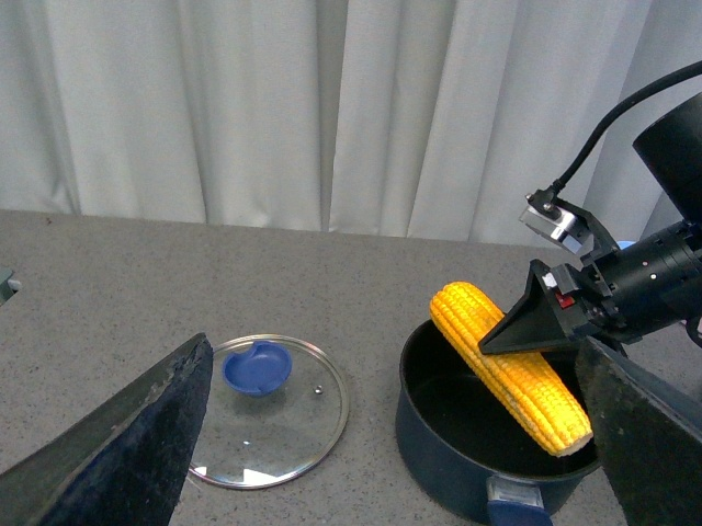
Prompt: How far ahead along the tool axis is the lid at column 276, row 416 from the TCP?
[A] 20.7 centimeters
[B] 12.0 centimeters
[C] 4.1 centimeters
[D] 7.0 centimeters
Response: A

Prompt: What three-part shift, in the hand's frame, reaches the corn?
[A] left 10.9 centimeters, then down 15.1 centimeters, then forward 14.4 centimeters
[B] right 10.9 centimeters, then up 15.1 centimeters, then forward 14.4 centimeters
[C] left 10.9 centimeters, then up 15.1 centimeters, then forward 14.4 centimeters
[D] right 10.9 centimeters, then down 15.1 centimeters, then forward 14.4 centimeters
Response: D

Prompt: Estimate the camera's range to the pot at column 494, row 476.
[A] 5.4 centimeters
[B] 29.3 centimeters
[C] 16.6 centimeters
[D] 9.4 centimeters
Response: B

Prompt: how much to move the arm left or right and up or down so it lines up with the lid at column 276, row 416
[A] right 7.9 centimeters, then down 25.7 centimeters
[B] right 7.9 centimeters, then up 25.7 centimeters
[C] left 7.9 centimeters, then down 25.7 centimeters
[D] left 7.9 centimeters, then up 25.7 centimeters
Response: C

Prompt: How far must the end effector travel sideways and vertically to aim directly at the pot?
[A] left 8.7 centimeters, then down 20.0 centimeters
[B] right 8.7 centimeters, then up 20.0 centimeters
[C] left 8.7 centimeters, then up 20.0 centimeters
[D] right 8.7 centimeters, then down 20.0 centimeters
Response: D

